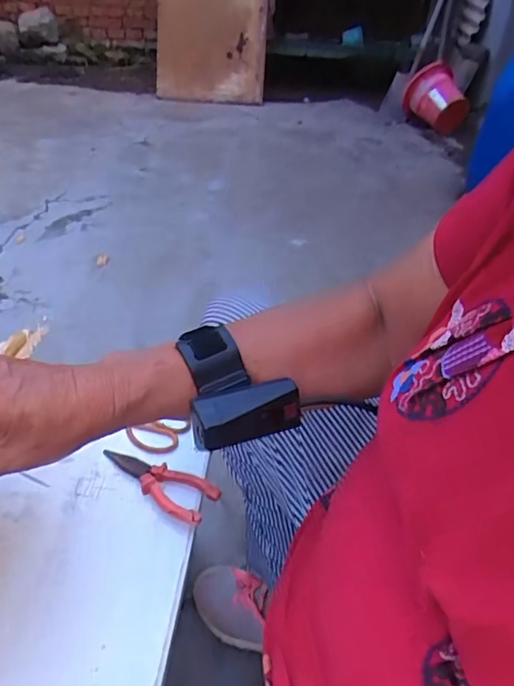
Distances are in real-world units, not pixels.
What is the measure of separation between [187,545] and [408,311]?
0.346 m

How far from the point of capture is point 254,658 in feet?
2.204

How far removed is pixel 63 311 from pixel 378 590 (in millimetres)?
1205

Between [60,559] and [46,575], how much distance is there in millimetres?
19

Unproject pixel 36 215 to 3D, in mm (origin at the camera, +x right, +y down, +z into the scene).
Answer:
(-817, -472, 1919)

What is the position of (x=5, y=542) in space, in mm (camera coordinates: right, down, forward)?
(-260, 206, 535)

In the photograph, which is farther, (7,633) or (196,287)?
(196,287)

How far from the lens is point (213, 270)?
1.600 m

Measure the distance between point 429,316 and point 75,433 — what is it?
24.9 centimetres

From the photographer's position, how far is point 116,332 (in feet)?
4.434

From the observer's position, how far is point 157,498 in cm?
57.9

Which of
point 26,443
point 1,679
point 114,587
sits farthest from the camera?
point 114,587

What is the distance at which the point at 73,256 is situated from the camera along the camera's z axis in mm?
1574

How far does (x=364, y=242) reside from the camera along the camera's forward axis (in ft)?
6.033

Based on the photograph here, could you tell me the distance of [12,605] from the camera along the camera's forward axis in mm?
495

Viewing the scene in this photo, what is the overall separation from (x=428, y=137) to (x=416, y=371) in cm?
273.0

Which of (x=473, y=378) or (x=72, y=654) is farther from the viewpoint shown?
(x=72, y=654)

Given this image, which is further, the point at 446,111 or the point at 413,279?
the point at 446,111

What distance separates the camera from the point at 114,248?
5.369ft

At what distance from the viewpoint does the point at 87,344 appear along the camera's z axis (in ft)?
4.279

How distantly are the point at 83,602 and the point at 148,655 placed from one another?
0.292 ft

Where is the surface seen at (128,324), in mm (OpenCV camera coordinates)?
(-340, -50, 1376)

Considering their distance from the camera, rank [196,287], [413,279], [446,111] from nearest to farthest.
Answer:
[413,279] → [196,287] → [446,111]
